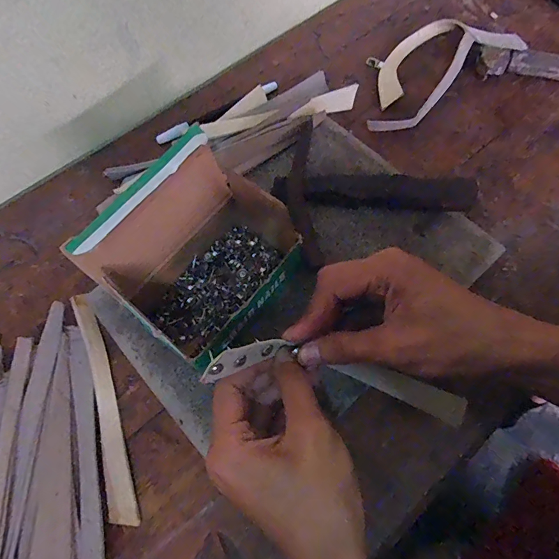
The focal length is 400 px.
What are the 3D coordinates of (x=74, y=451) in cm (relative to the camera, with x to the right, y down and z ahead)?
(-15.0, 12.6, 28.9)

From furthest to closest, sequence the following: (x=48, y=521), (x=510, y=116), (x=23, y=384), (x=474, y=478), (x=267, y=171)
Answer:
(x=474, y=478)
(x=510, y=116)
(x=267, y=171)
(x=23, y=384)
(x=48, y=521)

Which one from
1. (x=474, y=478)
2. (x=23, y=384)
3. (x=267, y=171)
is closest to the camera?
(x=23, y=384)

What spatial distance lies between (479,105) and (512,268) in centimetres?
20.3

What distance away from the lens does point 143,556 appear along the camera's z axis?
0.27 m

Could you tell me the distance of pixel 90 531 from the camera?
266 mm

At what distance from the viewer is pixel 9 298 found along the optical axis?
14.10 inches

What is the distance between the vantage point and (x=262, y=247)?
1.103ft

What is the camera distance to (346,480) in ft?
0.68

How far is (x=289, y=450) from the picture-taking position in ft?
0.69

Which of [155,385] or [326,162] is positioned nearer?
[155,385]

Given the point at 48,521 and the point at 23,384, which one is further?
the point at 23,384

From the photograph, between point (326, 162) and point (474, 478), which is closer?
point (326, 162)

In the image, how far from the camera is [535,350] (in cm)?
21.7

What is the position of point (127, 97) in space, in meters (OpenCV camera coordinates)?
(-0.162, -0.194, 0.420)

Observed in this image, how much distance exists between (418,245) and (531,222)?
120 millimetres

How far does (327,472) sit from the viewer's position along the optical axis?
20.4 centimetres

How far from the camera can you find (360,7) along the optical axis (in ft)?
1.69

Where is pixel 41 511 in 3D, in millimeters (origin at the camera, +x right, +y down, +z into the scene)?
(-160, 155, 265)

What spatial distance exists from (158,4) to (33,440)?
398 mm

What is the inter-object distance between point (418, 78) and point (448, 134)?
81mm

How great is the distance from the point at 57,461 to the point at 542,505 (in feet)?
1.81

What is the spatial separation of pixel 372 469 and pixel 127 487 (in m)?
0.47
